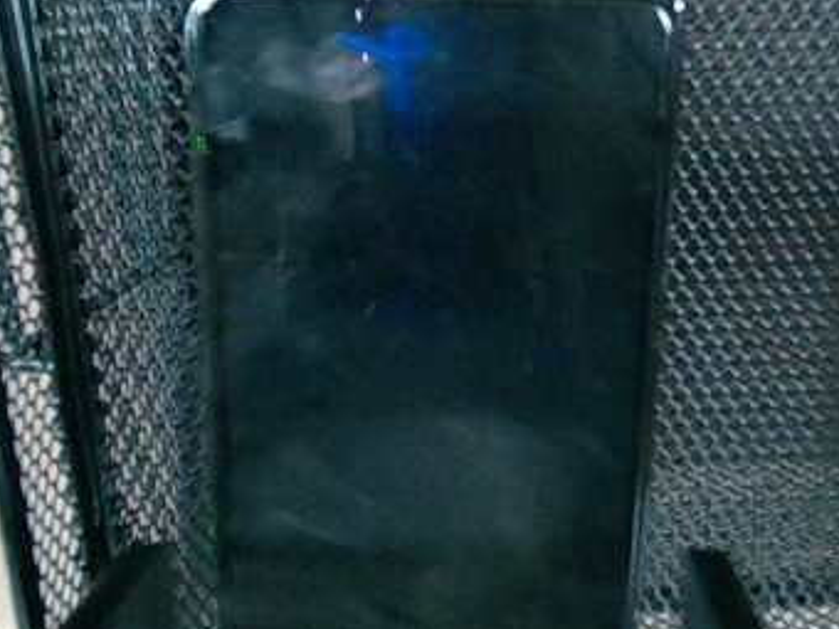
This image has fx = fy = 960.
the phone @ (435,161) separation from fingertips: 0.073m
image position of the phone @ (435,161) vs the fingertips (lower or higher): higher
